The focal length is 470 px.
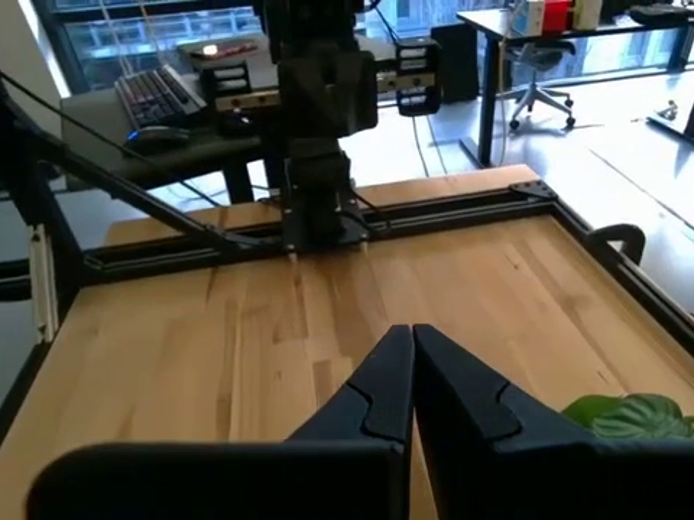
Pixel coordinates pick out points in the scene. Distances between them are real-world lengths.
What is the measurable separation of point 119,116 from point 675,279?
2.05 meters

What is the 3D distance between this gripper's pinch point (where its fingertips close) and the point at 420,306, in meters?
0.49

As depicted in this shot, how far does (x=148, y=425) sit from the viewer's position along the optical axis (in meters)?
0.48

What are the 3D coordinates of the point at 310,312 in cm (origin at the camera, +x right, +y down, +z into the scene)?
(-4.6, 6.7, 60.1)

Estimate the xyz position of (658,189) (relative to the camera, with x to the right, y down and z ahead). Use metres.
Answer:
(1.679, -0.378, 2.414)

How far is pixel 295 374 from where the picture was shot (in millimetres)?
521

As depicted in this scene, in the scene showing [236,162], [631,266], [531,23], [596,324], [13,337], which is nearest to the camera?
[596,324]

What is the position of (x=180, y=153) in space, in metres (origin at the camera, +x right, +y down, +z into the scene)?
(-0.314, -0.201, 0.902)

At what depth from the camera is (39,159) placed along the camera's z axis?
584 millimetres

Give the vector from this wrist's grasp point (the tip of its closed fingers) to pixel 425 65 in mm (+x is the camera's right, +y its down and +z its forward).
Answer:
(46, -173, 259)

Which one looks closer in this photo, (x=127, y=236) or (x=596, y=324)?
(x=596, y=324)

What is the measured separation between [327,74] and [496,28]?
232.6cm

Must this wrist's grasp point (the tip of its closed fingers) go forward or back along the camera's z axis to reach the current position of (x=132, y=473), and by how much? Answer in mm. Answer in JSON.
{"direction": "back", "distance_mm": 73}

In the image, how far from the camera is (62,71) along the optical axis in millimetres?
3145

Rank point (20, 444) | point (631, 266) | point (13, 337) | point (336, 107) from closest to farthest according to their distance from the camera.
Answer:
point (336, 107) < point (20, 444) < point (631, 266) < point (13, 337)

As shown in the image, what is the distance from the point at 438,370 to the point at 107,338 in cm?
60.9

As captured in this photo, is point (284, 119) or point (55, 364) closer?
point (284, 119)

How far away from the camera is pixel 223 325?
596 mm

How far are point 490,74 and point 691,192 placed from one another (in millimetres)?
1235

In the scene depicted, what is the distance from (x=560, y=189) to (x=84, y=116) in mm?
2271

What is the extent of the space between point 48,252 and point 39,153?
0.13 meters

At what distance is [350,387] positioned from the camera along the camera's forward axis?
0.07m

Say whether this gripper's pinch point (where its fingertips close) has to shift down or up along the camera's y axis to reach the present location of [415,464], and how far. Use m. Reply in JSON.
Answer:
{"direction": "down", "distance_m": 0.167}

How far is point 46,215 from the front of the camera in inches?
24.44

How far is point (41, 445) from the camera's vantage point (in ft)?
1.56

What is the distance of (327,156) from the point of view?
627mm

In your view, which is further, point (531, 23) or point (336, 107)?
point (531, 23)
